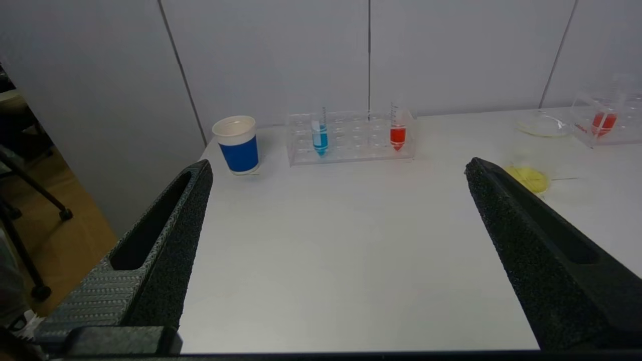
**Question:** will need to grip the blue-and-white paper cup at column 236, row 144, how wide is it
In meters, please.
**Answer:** 0.066 m

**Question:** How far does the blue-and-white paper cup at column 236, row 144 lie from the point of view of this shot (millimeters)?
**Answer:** 575 mm

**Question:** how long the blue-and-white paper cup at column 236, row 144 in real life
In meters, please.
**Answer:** 0.114 m

